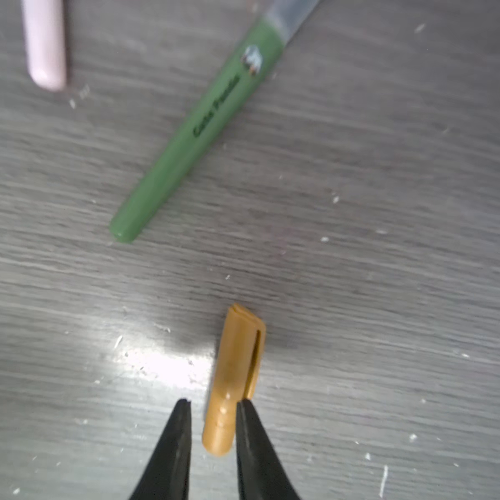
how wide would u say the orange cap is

0.6 inches

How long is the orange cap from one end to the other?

2.2 inches

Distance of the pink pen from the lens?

3.6 inches

